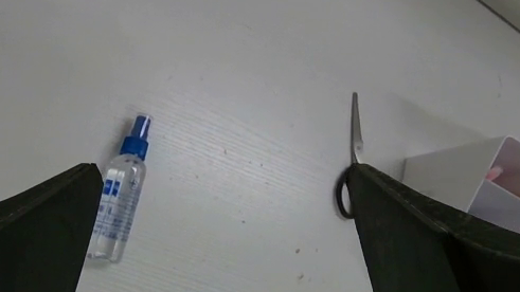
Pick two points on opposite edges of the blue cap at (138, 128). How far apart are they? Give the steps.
True size: about 3.7 cm
Endpoints: (132, 153), (142, 114)
Apparent size = sqrt((142 - 132)^2 + (153 - 114)^2) = 40 px
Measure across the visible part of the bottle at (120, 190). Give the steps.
True size: about 12.7 cm
Endpoints: (103, 259), (140, 114)
Apparent size = sqrt((140 - 103)^2 + (259 - 114)^2) = 150 px
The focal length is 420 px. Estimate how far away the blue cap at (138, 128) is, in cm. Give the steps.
Depth = focal length * true size / apparent size = 420 * 3.7 / 40 = 38.9 cm
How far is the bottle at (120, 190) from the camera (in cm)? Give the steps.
Depth = focal length * true size / apparent size = 420 * 12.7 / 150 = 35.6 cm
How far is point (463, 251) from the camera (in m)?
0.074
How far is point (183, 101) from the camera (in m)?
0.416
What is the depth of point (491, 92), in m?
0.651
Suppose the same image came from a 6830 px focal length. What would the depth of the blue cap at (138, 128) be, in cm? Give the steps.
Depth = focal length * true size / apparent size = 6830 * 3.7 / 40 = 631.8 cm
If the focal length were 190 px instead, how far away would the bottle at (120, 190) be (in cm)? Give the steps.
Depth = focal length * true size / apparent size = 190 * 12.7 / 150 = 16.1 cm
